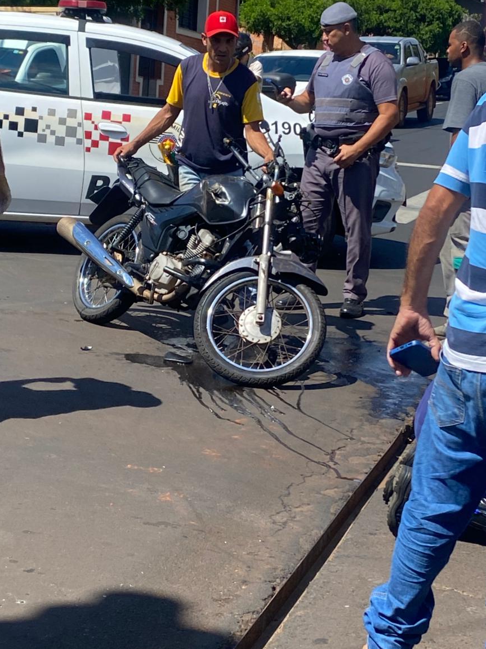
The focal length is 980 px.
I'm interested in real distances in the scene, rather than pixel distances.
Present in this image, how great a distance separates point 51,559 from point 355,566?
3.69ft

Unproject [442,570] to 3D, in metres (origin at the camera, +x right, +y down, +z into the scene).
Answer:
(0.76, 0.94, 3.75)

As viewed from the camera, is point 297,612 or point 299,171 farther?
point 299,171

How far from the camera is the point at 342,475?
446 centimetres

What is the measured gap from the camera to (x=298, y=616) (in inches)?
130

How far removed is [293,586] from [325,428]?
1.64 meters

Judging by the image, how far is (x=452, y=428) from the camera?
2.54 meters

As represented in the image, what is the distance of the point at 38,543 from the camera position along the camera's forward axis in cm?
348

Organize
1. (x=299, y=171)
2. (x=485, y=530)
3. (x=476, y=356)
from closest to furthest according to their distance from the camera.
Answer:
1. (x=476, y=356)
2. (x=485, y=530)
3. (x=299, y=171)

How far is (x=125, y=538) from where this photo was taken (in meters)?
3.58

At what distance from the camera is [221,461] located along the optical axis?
447 cm

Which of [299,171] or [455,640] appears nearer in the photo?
[455,640]

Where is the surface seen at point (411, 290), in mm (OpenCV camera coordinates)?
(475, -95, 2765)

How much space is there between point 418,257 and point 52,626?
1.55 meters

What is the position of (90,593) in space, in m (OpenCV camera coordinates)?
(-0.50, 0.87, 3.18)

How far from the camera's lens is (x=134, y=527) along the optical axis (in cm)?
368

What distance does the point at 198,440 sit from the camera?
4726 millimetres

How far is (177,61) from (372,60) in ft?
7.23

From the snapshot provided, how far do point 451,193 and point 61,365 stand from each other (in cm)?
347

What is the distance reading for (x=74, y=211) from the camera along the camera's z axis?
841 cm

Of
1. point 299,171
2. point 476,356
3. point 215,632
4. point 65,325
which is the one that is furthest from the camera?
point 299,171

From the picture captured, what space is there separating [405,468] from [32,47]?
593 centimetres

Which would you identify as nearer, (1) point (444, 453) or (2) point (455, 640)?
(1) point (444, 453)
